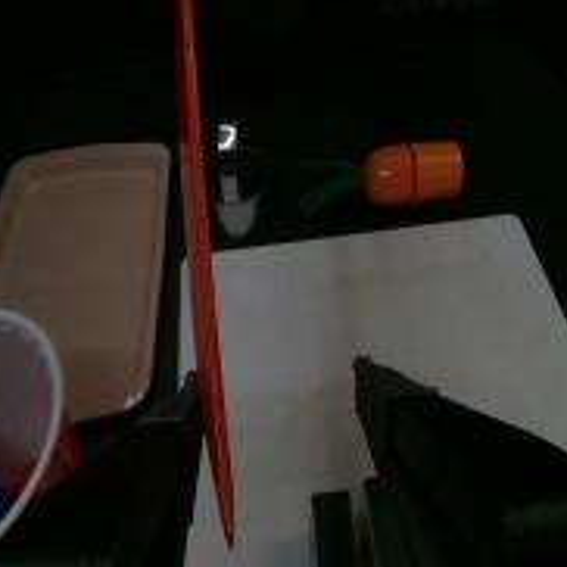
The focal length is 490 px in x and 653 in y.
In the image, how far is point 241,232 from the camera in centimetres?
37.7

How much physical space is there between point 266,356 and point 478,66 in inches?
12.46

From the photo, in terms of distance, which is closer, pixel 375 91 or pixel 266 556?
pixel 266 556

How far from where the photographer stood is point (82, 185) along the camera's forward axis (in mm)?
409

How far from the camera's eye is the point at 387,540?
0.220m

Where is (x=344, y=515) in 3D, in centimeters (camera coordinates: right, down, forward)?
(2.9, 8.3, 22.8)

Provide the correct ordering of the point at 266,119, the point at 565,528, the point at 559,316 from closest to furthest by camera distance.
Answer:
1. the point at 565,528
2. the point at 559,316
3. the point at 266,119

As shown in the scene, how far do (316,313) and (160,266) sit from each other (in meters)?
0.118

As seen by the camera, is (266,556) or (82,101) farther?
(82,101)

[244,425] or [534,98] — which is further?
[534,98]

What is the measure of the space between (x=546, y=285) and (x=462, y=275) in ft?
0.195

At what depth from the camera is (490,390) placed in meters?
0.311

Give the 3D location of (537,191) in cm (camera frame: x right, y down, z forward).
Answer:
(20.4, -5.5, 39.7)

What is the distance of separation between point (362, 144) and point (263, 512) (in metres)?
0.255

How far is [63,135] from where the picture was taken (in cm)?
44.2

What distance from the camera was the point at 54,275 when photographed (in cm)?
36.3

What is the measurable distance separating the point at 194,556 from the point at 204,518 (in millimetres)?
16

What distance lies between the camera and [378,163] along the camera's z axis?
0.376 meters

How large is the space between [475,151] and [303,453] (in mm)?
256

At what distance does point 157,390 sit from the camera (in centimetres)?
31.4

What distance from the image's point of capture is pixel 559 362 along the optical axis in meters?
0.320

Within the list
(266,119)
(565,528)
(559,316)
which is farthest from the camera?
(266,119)

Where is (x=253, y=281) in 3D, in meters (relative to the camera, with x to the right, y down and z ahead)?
(-0.022, -0.001, 0.355)
